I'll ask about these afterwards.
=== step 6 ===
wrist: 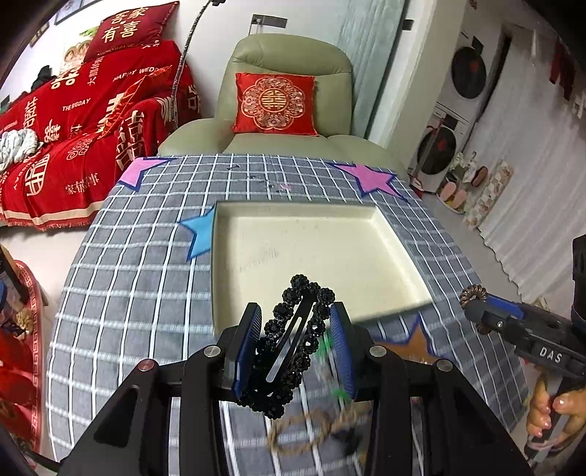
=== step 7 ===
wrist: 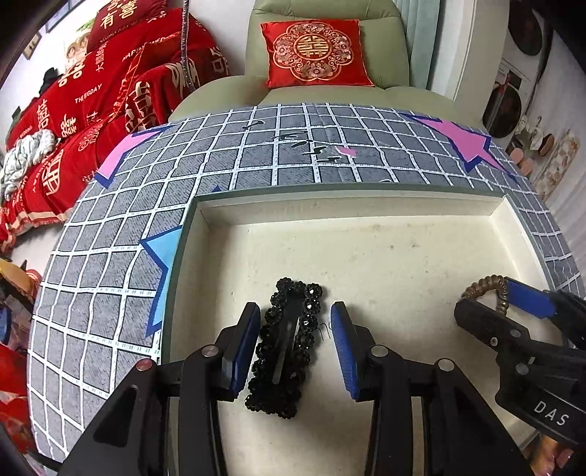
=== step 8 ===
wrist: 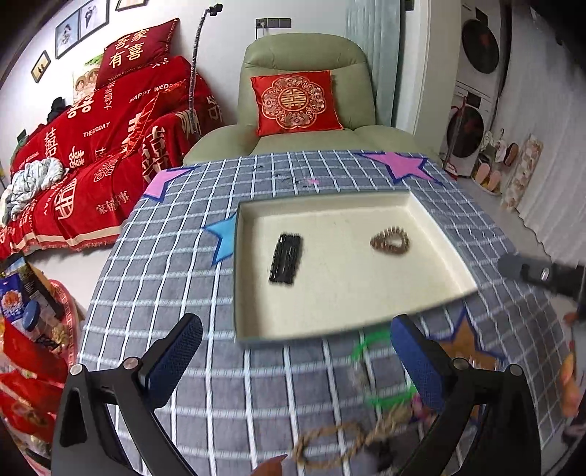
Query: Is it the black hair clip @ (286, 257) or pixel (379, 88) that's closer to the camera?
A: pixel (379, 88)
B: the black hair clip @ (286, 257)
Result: B
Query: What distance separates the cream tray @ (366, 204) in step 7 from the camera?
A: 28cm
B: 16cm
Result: B
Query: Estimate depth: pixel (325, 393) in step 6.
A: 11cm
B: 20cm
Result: B
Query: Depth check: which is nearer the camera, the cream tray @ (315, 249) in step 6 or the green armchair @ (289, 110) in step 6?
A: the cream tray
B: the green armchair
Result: A
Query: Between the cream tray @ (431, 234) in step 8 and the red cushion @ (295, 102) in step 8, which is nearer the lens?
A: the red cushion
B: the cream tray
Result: B
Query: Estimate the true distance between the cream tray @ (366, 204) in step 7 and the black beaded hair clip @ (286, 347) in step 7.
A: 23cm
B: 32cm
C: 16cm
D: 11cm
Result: D
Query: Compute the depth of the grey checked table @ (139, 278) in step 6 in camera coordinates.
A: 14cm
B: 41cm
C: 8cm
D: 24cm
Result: D
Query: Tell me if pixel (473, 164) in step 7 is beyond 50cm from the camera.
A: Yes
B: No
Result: B
